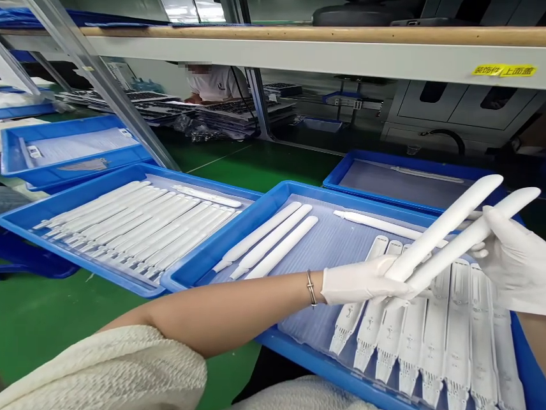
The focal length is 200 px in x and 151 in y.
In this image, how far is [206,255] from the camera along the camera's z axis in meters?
0.43

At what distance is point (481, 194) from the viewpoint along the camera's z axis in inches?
8.04

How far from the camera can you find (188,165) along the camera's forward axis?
1087 millimetres

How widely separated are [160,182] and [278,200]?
517 mm

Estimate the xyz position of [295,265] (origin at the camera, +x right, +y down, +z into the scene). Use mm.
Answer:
(49, 161, 413)

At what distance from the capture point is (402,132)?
117.1cm

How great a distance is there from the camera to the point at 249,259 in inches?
17.05

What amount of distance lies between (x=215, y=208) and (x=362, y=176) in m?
0.57

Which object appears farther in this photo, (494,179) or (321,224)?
(321,224)

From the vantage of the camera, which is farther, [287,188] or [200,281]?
[287,188]

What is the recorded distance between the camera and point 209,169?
117.4cm

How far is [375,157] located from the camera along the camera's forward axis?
0.76 m

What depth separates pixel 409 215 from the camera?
439 millimetres

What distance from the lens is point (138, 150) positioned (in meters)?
0.86

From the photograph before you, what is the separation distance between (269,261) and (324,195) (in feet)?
0.84

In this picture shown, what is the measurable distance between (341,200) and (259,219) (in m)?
0.22

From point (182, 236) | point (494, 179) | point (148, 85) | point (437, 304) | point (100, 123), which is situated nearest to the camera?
point (494, 179)

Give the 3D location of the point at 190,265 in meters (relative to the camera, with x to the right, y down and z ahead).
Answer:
(-0.139, 0.140, 0.404)

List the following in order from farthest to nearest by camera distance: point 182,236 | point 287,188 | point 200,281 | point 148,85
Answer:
point 148,85, point 182,236, point 287,188, point 200,281

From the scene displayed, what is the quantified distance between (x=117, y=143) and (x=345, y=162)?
1.05 metres

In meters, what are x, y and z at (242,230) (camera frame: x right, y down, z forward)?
(-0.064, 0.075, 0.491)

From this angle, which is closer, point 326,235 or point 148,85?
point 326,235

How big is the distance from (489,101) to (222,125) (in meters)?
2.55
